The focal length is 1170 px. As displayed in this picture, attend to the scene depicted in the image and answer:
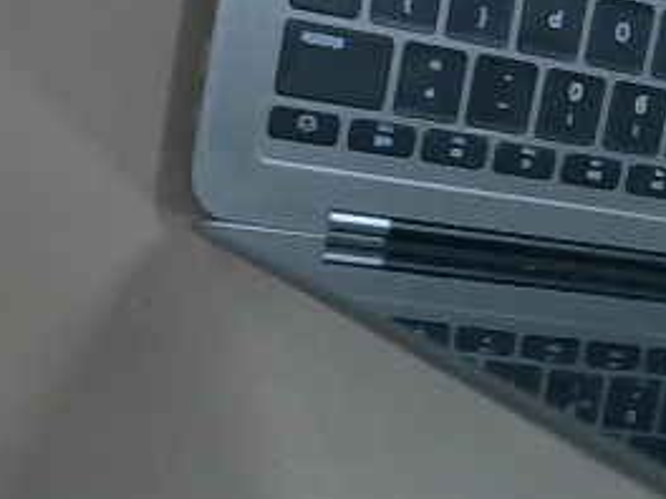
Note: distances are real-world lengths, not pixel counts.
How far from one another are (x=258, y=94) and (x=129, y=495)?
0.307ft

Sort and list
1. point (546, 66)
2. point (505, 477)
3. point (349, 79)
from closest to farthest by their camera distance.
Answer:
point (349, 79) → point (546, 66) → point (505, 477)

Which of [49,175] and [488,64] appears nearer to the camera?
[49,175]

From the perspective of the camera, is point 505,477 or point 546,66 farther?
point 505,477

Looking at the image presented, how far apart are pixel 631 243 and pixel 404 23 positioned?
0.272 feet

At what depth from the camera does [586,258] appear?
0.295m

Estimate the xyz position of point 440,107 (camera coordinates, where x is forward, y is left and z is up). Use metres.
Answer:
(0.270, -0.024, 0.032)

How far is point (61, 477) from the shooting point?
0.825ft

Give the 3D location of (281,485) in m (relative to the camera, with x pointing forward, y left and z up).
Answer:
(0.276, 0.012, -0.056)

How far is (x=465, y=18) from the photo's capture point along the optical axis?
0.270 metres

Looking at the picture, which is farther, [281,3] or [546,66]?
[546,66]

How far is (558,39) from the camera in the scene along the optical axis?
0.281m

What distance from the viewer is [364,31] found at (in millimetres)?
260

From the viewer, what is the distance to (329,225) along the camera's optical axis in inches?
10.34

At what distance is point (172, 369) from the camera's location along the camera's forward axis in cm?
25.9

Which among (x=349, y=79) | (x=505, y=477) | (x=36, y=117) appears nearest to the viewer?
(x=36, y=117)

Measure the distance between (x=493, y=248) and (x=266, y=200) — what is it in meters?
0.059

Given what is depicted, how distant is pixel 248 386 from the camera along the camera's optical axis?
268 millimetres

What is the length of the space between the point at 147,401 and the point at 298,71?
80 millimetres

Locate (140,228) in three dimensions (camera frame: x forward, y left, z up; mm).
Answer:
(251, 42, 5)

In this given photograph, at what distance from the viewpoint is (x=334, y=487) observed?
282mm

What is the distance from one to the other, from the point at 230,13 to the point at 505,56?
68mm

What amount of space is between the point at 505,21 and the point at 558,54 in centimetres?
1.6
